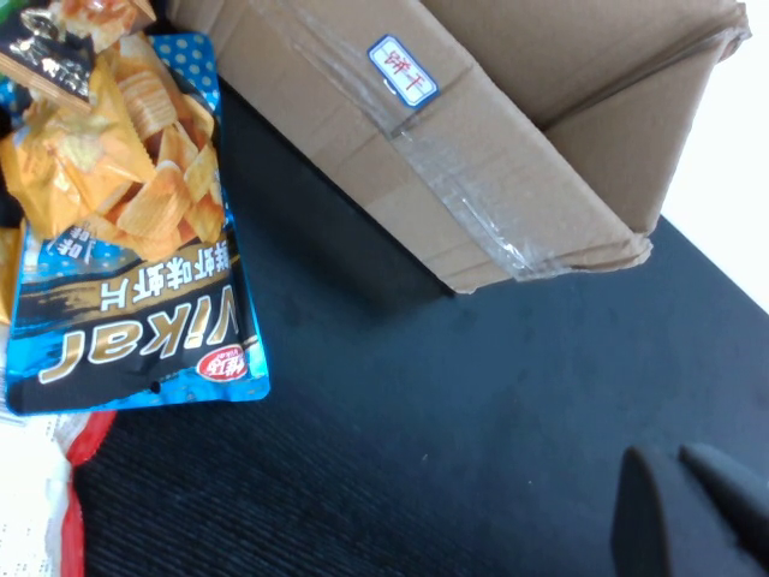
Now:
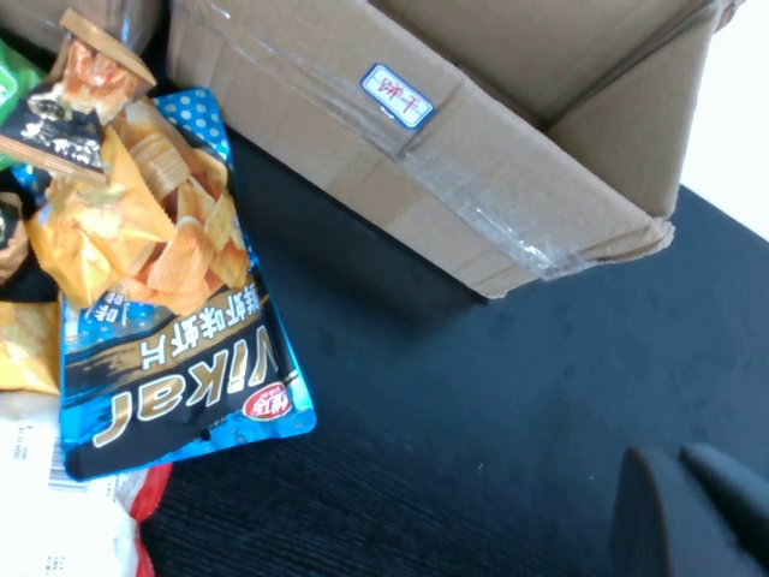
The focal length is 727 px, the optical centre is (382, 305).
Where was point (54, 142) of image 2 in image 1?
[43, 62]
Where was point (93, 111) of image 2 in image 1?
[88, 36]
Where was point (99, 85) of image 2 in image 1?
[97, 11]
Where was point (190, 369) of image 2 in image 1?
[149, 318]
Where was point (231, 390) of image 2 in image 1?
[188, 345]
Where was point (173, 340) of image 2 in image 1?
[136, 286]
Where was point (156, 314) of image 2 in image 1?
[122, 256]
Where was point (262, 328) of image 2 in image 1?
[228, 288]
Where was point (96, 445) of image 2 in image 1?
[41, 381]
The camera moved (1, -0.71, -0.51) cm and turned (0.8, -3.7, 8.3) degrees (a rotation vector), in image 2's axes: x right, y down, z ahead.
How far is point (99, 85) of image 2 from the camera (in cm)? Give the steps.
In image 1: (97, 11)
Lens distortion: small
With the camera's turn undone = (97, 11) rotated by (-0.8, 3.7, -8.3) degrees = (114, 69)
Shift in y = 69 - 85 = -16 px
Pixels from centre = 69 - 305 = -236 px
Depth = (focal length * move down - pixels from centre * move ahead) / shift = (727 * (-0.71) - (-236) * (-0.51)) / (-16) = (-516.17 - 120.36) / (-16) = -636.53 / (-16) = 39.8 cm
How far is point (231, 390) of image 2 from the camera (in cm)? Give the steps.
In image 1: (188, 345)
Lens distortion: small
With the camera's turn undone = (188, 345) rotated by (-0.8, 3.7, -8.3) degrees = (246, 378)
Shift in x = 246 - 231 = 15 px
Pixels from centre = 246 - 382 = -136 px
Depth = (focal length * move right - pixels from centre * move ahead) / shift = (727 * 1 - (-136) * (-0.51)) / 15 = (727 - 69.36) / 15 = 657.64 / 15 = 43.8 cm
